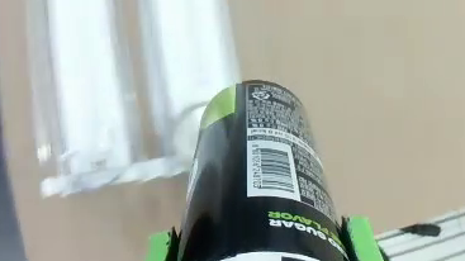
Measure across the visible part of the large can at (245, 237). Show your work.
Physical size ≈ 4.4 cm
Opposite edges: (181, 237), (338, 237)
Apparent size = 338 − 181 = 157 px
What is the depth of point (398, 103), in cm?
50.6
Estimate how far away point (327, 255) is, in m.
0.109
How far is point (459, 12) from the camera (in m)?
0.519
